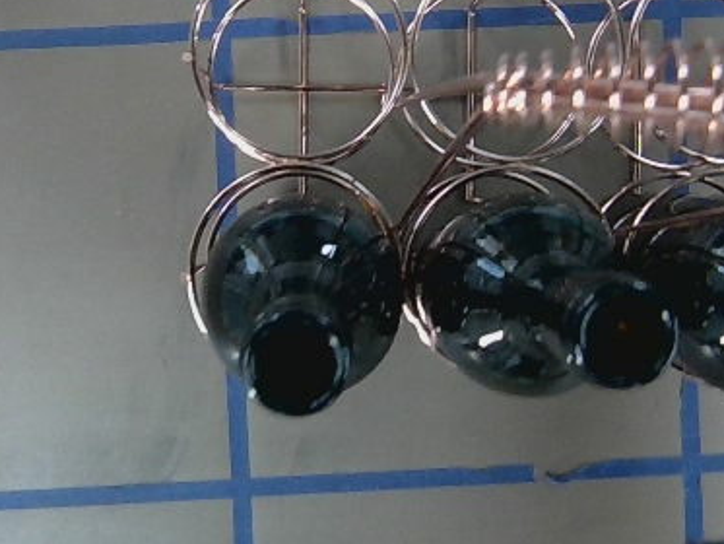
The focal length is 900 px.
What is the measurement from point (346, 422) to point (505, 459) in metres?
0.09

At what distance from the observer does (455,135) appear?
18.35 inches

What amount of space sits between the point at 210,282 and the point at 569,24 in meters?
0.26

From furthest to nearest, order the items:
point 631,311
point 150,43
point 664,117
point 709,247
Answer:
point 150,43 → point 709,247 → point 631,311 → point 664,117

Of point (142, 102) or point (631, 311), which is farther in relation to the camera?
point (142, 102)

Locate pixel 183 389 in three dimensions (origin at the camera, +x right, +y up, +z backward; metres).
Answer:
(-0.093, -0.061, -0.469)

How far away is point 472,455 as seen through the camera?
477 millimetres

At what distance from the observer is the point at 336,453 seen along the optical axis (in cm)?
47.4

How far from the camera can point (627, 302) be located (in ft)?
0.72

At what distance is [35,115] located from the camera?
45.8 centimetres

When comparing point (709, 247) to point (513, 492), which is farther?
point (513, 492)

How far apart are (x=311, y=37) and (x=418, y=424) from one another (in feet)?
0.69

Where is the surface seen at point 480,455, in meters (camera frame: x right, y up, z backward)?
(0.062, -0.096, -0.477)

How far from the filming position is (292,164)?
458mm

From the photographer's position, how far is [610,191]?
0.47m

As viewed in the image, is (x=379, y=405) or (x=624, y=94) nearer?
(x=624, y=94)

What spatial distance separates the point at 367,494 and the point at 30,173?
0.24 metres

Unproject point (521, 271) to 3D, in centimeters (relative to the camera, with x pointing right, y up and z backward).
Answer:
(5.0, 0.0, -28.5)

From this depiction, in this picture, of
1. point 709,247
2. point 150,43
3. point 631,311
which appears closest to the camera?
point 631,311

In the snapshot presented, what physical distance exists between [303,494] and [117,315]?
0.14 m

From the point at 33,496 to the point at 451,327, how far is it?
273 millimetres

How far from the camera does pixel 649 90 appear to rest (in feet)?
0.57

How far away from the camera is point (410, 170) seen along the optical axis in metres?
0.47
